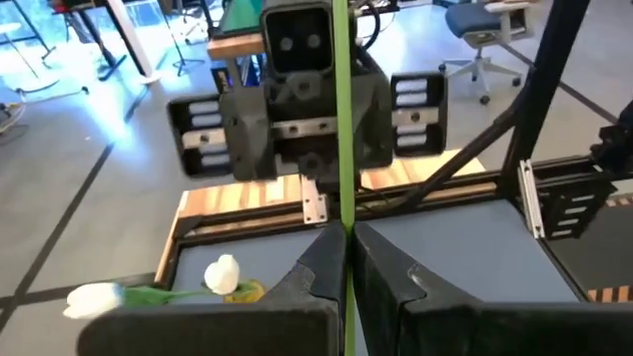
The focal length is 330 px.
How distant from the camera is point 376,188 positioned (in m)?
0.76

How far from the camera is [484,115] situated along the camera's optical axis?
2.30 m

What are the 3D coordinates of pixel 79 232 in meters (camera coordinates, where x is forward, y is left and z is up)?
(2.027, 1.491, -0.341)

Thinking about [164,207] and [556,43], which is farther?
[164,207]

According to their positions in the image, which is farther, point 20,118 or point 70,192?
point 20,118

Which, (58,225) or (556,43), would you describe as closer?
(556,43)

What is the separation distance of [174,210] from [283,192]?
1.51 metres

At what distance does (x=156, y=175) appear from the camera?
7.708 ft

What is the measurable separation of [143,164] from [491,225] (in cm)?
249.0

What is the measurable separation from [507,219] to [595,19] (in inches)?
156.53

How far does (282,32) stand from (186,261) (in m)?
0.61

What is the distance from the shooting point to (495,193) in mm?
699

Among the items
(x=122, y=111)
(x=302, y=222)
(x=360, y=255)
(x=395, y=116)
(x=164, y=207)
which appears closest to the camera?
(x=360, y=255)

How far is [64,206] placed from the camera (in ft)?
7.33

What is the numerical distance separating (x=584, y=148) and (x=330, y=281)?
254.9 centimetres

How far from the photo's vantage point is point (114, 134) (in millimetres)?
2878

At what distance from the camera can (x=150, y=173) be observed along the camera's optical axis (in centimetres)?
238.1

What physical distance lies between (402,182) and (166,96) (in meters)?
3.19

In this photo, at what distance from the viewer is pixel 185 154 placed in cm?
22.6

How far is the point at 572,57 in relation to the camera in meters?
2.79

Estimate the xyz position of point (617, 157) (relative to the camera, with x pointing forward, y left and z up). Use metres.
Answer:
(0.671, -0.633, 0.042)

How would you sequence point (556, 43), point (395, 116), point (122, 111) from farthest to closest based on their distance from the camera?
point (122, 111) → point (556, 43) → point (395, 116)

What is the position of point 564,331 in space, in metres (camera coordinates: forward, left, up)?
(0.035, -0.027, -0.017)
